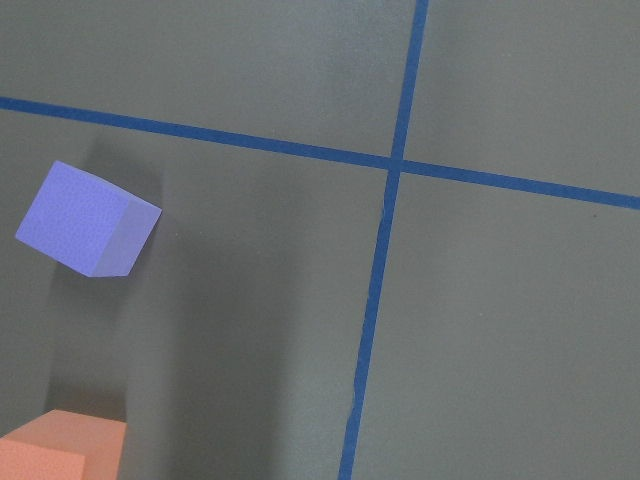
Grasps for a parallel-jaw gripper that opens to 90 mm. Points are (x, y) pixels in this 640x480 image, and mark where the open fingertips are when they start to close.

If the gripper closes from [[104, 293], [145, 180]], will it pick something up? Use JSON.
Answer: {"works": true}

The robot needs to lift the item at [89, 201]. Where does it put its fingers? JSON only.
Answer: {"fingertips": [[68, 273], [121, 170]]}

